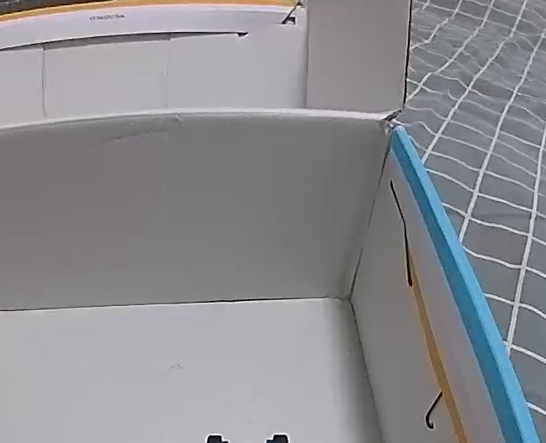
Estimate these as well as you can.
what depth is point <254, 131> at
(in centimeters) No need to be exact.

22

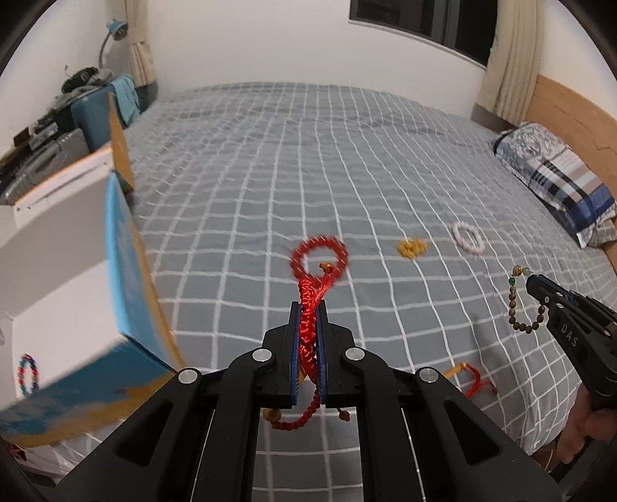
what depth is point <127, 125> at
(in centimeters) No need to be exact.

72

